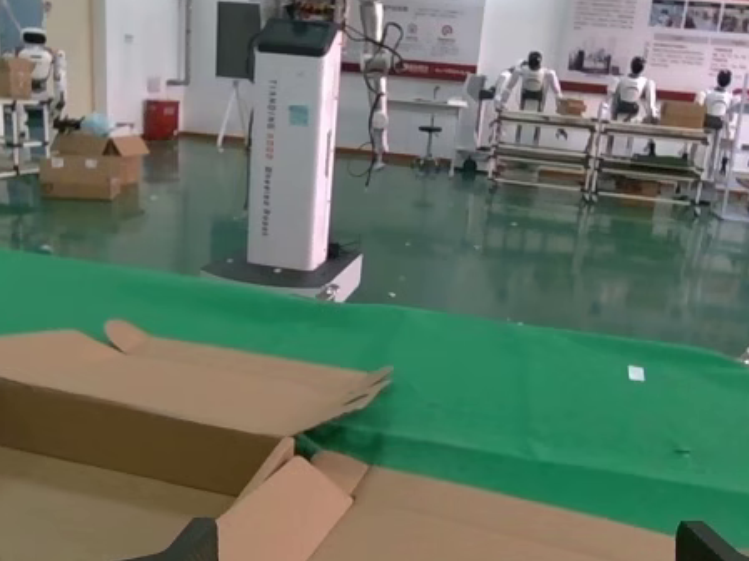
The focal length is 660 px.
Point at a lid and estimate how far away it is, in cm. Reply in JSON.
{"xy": [247, 401], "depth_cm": 55.8}
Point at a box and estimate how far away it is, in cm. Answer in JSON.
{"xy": [90, 167], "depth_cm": 477.1}
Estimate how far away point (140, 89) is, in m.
6.761
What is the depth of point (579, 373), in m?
0.695
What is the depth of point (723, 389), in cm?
68.3
